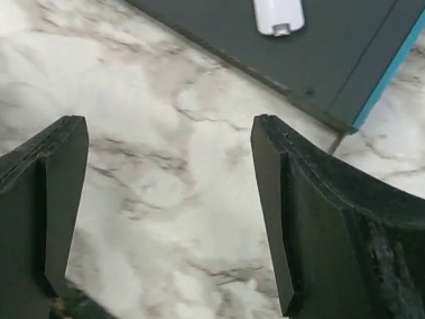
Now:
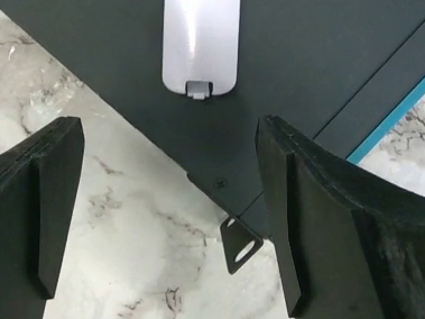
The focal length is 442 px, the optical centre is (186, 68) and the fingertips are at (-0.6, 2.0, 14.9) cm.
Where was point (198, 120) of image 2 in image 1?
[286, 52]
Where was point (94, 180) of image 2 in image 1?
[227, 137]
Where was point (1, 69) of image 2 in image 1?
[159, 73]
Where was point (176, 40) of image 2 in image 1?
[262, 5]
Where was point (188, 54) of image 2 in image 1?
[270, 10]
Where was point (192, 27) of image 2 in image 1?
out of view
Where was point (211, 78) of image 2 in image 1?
[287, 21]
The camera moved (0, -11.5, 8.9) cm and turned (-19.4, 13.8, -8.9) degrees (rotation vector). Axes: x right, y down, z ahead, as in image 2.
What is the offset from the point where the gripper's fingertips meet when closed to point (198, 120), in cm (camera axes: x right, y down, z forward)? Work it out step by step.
In image 1: (286, 52)
Lens distortion: small
With the camera's turn undone = (286, 52) rotated by (19.4, -13.8, 8.9) degrees = (194, -95)
Shift in y = -95 − 120 = -215 px
Pixels from centre = -95 − 68 = -163 px
Depth = (focal length × move down − pixels from centre × move ahead) / shift = (442 × (-11.5) − (-163) × 8.9) / (-215) = (-5083 − (-1450.7)) / (-215) = -3632.3 / (-215) = 16.9 cm
Right of the camera = (x − centre x) × depth / focal length = (198 − 186) × 16.9 / 442 = 0.5 cm
Down from the camera = (y − centre y) × depth / focal length = (120 − 68) × 16.9 / 442 = 2.0 cm
Offset = (right, down, depth) − fingertips = (0.5, 2.0, 16.9) − (-0.6, 2.0, 14.9) = (1.1, 0.0, 2.0) cm
If I closed now, would that point be between the fingertips? maybe
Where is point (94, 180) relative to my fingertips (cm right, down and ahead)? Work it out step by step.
In image 1: (227, 137)
Lens distortion: small
With the camera's turn undone = (227, 137) rotated by (19.4, -13.8, 8.9) degrees = (120, -17)
Shift in y = -17 − 180 = -197 px
Pixels from centre = -17 − 68 = -85 px
Depth = (focal length × move down − pixels from centre × move ahead) / shift = (442 × (-11.5) − (-85) × 8.9) / (-197) = (-5083 − (-756.5)) / (-197) = -4326.5 / (-197) = 22.0 cm
Right of the camera = (x − centre x) × depth / focal length = (94 − 186) × 22.0 / 442 = -4.6 cm
Down from the camera = (y − centre y) × depth / focal length = (180 − 68) × 22.0 / 442 = 5.6 cm
Offset = (right, down, depth) − fingertips = (-4.6, 5.6, 22.0) − (-0.6, 2.0, 14.9) = (-4.0, 3.6, 7.1) cm
If I closed now, would that point be between the fingertips? no
